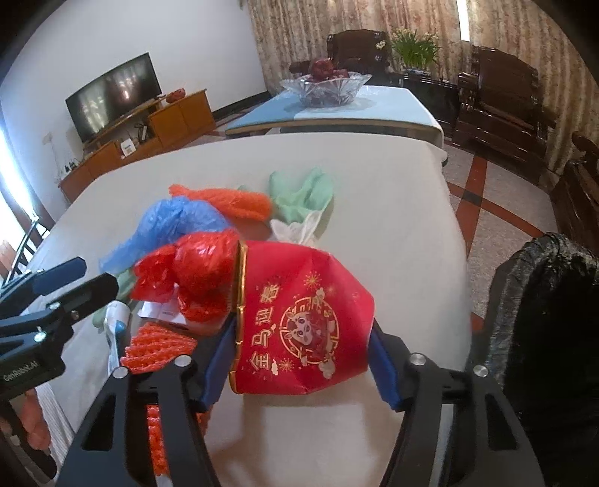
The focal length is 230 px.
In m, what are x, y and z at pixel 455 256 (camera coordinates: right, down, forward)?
(0.143, 0.000, 0.178)

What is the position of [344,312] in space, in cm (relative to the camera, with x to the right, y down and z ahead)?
(2.1, 2.7, 10.6)

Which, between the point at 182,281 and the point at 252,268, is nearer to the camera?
the point at 252,268

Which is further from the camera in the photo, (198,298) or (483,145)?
(483,145)

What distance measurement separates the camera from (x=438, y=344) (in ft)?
0.44

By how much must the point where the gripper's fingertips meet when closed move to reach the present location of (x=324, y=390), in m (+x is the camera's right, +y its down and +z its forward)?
(0.014, 0.050, 0.000)

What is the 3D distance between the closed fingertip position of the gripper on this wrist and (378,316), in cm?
6.3

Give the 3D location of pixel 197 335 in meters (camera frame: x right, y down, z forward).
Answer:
(-0.074, 0.057, 0.148)

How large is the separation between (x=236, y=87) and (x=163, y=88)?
1217mm

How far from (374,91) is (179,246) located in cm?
90.5

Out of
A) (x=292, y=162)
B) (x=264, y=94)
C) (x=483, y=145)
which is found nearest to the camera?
(x=292, y=162)

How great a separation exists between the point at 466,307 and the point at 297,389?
0.14m

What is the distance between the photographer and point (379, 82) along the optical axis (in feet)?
5.53

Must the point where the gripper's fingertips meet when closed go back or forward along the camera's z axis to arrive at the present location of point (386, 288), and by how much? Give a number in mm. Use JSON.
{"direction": "forward", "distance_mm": 42}

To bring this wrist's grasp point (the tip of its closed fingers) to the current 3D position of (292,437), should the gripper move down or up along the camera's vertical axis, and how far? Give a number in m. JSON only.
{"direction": "down", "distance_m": 0.077}

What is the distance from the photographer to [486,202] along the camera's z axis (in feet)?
2.95

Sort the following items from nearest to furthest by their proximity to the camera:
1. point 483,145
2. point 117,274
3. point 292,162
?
point 117,274 < point 292,162 < point 483,145

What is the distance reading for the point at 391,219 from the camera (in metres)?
0.22

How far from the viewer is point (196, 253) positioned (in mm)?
130

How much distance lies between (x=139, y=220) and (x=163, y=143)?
2589 mm

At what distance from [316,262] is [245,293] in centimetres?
3.8

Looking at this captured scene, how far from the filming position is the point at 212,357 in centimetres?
7.8

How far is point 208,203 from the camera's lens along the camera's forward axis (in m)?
0.18

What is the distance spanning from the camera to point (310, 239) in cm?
17.4

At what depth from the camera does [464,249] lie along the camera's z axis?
189 millimetres

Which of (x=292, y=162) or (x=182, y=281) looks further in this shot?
(x=292, y=162)

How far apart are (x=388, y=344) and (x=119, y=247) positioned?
0.703ft
